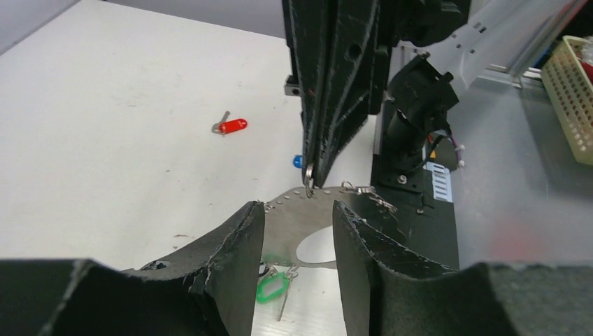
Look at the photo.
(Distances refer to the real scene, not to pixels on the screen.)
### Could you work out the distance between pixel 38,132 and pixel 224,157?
Straight line: 11.3 in.

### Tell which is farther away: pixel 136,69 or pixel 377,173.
My answer is pixel 136,69.

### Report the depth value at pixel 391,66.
25.0 in from the camera.

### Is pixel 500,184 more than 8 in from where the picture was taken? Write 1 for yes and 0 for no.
1

